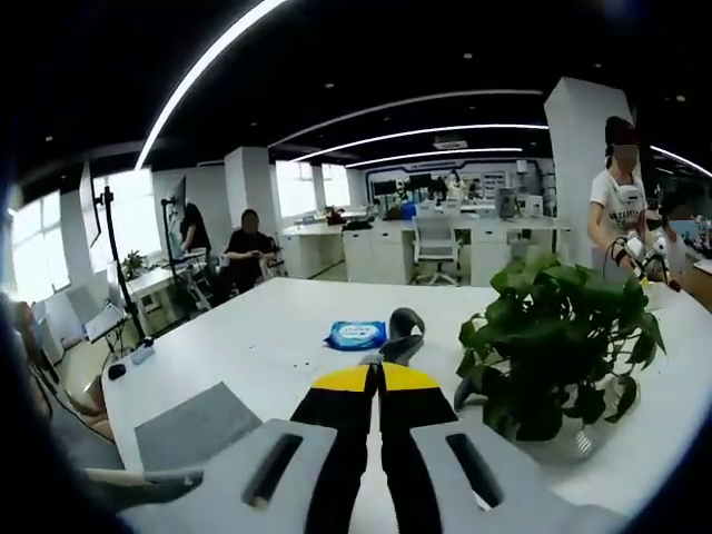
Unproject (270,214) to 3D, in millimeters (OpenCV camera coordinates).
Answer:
(-2000, -922, 4479)

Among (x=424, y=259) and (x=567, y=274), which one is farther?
(x=424, y=259)

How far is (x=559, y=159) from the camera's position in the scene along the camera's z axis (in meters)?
2.267

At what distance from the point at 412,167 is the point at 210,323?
18.645 feet

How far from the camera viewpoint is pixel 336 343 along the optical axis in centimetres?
62.4

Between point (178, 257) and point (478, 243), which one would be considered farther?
point (478, 243)

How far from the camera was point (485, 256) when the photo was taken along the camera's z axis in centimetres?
234.2

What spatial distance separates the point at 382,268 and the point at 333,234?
0.775 meters

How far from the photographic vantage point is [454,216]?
2.507m

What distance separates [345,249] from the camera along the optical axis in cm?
301.9

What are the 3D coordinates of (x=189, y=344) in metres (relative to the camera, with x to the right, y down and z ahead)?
(-0.661, 0.316, 0.640)

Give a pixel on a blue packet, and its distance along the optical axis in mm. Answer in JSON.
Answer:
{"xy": [356, 336], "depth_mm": 643}

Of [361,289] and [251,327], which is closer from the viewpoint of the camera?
[251,327]

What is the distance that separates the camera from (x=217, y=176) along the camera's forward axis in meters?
4.135

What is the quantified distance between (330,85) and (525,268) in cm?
300.2

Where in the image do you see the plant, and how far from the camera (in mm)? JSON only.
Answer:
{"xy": [552, 344], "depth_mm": 198}

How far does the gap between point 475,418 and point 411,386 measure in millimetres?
397

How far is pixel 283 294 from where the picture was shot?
3.532 ft

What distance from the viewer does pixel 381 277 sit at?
293.3cm
